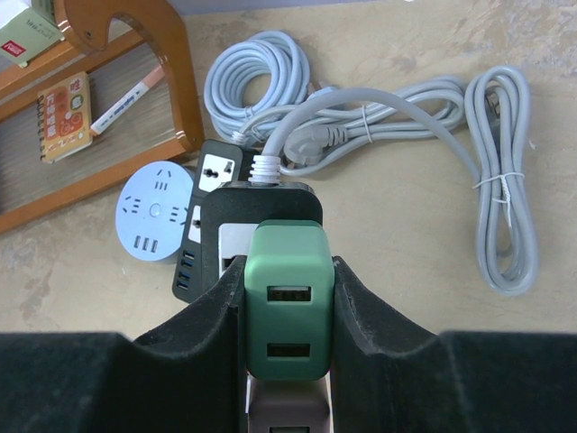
direct distance the round blue socket at column 151, row 212–the pink plug at column 288, row 410: 34.3 centimeters
depth of the spot at column 565, row 244: 29.7 centimeters
estimated 3D distance, the black power strip at column 261, row 203 to the spot at column 105, row 47: 26.3 centimeters
the green plug at column 286, row 302 distance from viewpoint: 11.0 centimeters
depth to the pink plug at column 288, row 410: 11.4 centimeters
d(the spot at column 212, row 336, the green plug at column 286, row 302): 4.0 centimeters
the black power strip at column 261, row 203 distance from lens: 15.2 centimeters
